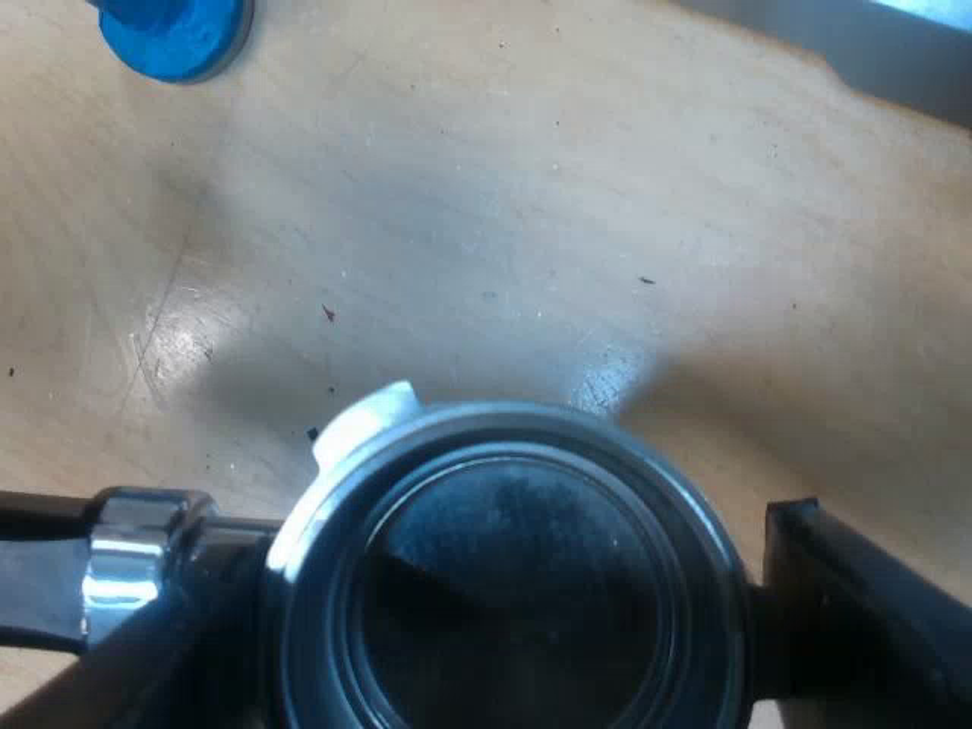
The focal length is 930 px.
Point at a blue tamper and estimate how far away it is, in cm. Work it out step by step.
Position in the image: (175, 34)
Edge pixels: (107, 42), (245, 42)
Size in pixels = 245 - 107 = 138 px
Actual size ~ 4.4 cm
Distance from the camera = focal length * actual size / size in pixels = 930 * 4.4 / 138 = 29.7 cm
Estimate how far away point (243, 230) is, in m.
0.303
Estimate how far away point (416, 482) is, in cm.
11.9
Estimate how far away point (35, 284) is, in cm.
32.4
